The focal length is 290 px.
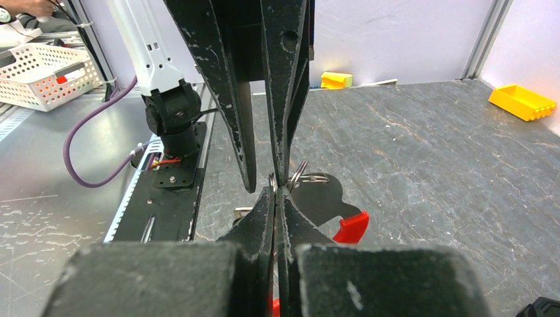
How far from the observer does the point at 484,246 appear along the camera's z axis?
1.287ft

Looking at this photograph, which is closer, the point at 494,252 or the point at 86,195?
the point at 494,252

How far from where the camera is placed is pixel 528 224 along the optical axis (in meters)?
0.41

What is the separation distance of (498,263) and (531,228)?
0.304 feet

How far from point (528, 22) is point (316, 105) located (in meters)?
0.52

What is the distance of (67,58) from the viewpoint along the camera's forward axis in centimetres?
84.7

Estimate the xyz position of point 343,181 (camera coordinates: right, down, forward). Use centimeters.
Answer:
(11.3, 3.9, 49.5)

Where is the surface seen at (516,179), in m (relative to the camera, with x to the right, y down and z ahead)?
(0.408, 0.034, 0.485)

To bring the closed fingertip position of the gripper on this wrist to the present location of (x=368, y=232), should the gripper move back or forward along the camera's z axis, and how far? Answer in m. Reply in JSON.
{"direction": "forward", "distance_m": 0.267}

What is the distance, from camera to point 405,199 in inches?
18.09

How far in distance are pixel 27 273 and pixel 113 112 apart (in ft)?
1.38

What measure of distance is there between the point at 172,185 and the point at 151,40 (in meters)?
0.23

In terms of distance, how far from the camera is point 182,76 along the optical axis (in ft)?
1.52

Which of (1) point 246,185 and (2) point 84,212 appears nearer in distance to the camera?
(1) point 246,185

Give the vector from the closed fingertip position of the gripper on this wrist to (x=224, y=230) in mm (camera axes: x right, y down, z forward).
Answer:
(-81, 90, 282)

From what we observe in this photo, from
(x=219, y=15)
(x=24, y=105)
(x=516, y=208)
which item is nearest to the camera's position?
(x=219, y=15)

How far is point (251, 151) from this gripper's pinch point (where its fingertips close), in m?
0.03

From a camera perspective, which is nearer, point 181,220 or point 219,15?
point 219,15

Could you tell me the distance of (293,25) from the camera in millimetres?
128

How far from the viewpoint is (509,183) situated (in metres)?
0.48

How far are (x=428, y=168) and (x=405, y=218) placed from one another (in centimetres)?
13.4

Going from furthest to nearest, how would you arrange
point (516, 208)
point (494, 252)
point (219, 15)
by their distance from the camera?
point (516, 208) → point (494, 252) → point (219, 15)

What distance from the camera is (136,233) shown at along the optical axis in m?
0.43

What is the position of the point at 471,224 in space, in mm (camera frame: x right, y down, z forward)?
(286, 96, 420)

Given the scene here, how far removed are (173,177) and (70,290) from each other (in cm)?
49.8

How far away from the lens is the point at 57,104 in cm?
72.3

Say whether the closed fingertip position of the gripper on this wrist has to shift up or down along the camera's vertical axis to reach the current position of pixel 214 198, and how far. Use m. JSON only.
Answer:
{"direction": "down", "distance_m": 0.049}
